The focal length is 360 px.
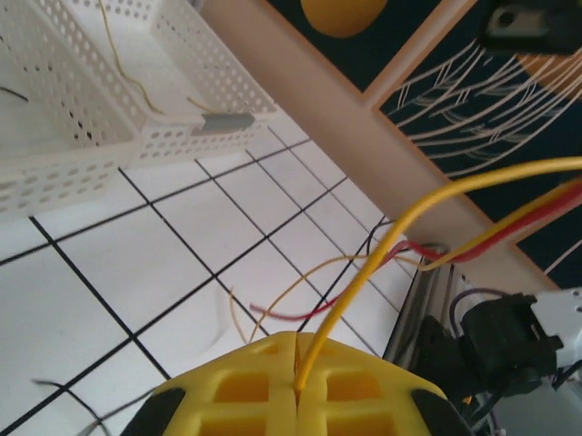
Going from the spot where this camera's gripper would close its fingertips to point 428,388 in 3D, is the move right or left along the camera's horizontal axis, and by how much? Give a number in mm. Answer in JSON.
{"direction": "right", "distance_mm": 24}

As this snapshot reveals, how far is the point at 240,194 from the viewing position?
1.504 ft

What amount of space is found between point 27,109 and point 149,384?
0.935 ft

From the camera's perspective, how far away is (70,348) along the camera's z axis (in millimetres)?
248

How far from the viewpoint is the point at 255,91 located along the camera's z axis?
0.49m

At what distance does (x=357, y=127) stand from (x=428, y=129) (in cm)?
13.1

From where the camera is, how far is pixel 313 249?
18.83 inches

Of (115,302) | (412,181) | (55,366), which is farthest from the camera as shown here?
(412,181)

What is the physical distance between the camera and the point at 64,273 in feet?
0.90

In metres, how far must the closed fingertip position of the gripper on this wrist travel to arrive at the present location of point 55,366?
0.22

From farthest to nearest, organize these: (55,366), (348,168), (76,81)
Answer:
(348,168), (76,81), (55,366)

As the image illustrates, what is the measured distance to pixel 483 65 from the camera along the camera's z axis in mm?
575

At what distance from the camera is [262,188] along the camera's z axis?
495mm

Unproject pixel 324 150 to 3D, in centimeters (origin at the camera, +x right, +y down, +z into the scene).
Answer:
(7.2, -14.4, 74.1)

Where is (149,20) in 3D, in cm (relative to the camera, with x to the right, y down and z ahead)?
(-21.8, -31.2, 55.6)

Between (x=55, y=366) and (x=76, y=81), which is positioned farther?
(x=76, y=81)

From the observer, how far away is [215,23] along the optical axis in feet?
2.48

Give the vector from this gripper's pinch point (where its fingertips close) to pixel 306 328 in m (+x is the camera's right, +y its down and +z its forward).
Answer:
(0.017, 0.082, 0.292)

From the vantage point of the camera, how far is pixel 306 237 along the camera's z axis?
486mm

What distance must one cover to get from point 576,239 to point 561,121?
0.20m

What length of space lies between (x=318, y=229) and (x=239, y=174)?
0.14 m

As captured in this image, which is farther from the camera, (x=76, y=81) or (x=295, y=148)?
(x=295, y=148)

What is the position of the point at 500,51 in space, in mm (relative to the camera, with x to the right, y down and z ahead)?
(84, -67, 141)

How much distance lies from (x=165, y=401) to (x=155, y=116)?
30.8 cm

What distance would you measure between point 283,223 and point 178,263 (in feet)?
0.55

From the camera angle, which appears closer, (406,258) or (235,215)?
(235,215)

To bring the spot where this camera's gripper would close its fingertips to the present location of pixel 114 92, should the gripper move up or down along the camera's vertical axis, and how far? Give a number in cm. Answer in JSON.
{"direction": "up", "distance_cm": 15.4}
